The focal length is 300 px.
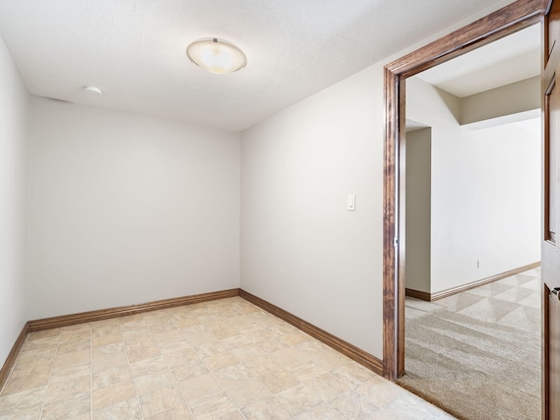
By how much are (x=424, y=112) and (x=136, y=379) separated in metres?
3.81

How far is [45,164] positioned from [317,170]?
105 inches

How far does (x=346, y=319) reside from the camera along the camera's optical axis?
2.42 m

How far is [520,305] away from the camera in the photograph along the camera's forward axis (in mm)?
3486

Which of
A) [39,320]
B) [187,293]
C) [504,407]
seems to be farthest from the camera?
[187,293]

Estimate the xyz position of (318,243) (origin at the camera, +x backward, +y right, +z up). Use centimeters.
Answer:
(-277, 36, -31)

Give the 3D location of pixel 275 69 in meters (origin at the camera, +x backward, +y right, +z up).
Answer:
(-2.36, -0.04, 1.10)

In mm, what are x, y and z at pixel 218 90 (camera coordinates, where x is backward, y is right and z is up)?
(-2805, -558, 1097)

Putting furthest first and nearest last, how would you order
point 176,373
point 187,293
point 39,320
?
point 187,293, point 39,320, point 176,373

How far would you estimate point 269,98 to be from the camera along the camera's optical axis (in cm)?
298

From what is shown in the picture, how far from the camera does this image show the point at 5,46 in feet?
6.85

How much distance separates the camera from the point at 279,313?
328cm

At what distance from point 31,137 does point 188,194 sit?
157cm

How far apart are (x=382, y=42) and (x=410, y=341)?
2.39 m

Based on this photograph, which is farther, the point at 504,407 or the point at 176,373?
the point at 176,373

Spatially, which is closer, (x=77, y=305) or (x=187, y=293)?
(x=77, y=305)

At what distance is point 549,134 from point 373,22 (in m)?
1.13

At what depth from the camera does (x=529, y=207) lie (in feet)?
17.7

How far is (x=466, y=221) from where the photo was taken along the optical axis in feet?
13.4

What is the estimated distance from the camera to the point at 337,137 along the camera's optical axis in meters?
2.56

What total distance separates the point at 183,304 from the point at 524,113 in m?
4.64

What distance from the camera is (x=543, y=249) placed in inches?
47.9
